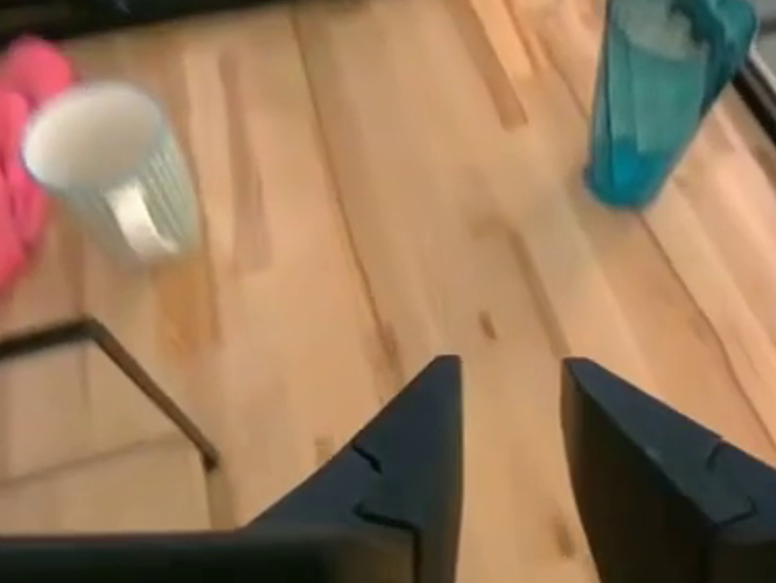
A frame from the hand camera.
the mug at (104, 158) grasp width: 7.9 centimeters
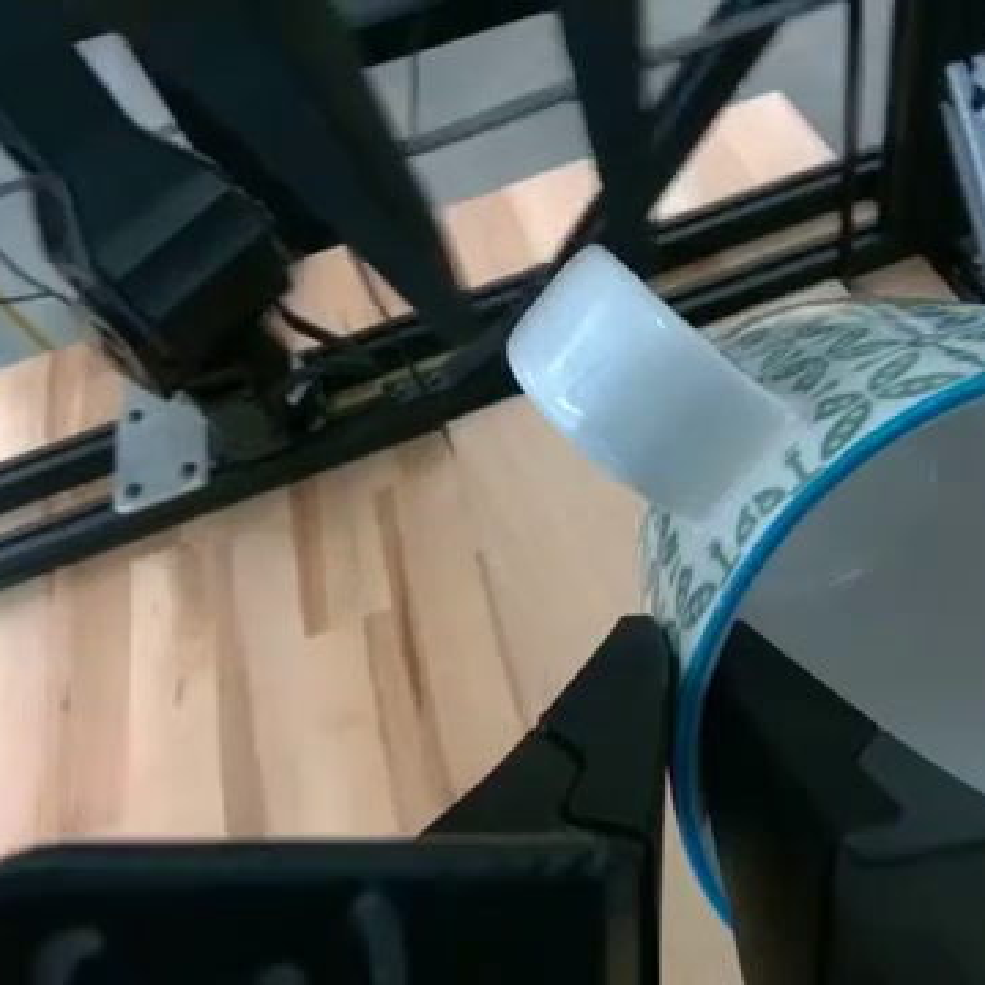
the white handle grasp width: 1.9 centimeters
